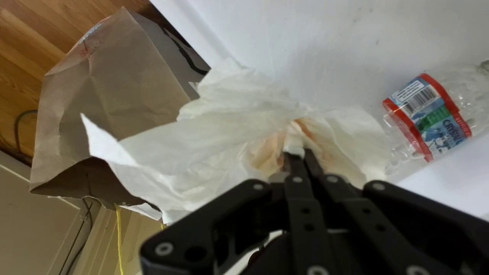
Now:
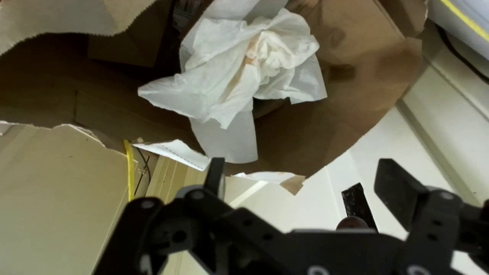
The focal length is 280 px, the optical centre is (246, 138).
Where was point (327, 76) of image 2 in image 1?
hidden
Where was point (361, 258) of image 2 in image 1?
on the gripper
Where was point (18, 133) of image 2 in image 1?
out of view
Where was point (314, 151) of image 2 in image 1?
hidden
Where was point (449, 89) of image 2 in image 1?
hidden
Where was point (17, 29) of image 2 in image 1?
[78, 155]
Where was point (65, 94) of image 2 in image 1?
[83, 177]
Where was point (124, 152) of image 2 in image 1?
[114, 210]
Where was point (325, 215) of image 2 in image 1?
hidden
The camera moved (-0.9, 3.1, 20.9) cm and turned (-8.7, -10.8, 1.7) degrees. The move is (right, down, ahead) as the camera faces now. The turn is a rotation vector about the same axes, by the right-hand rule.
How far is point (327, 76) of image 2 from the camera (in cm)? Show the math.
Match in image 1: hidden, so can't triangulate
Estimated depth ≈ 36.5 cm
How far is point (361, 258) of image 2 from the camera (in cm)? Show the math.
Match in image 1: it moves with the camera, so can't triangulate
Estimated depth ≈ 8.4 cm
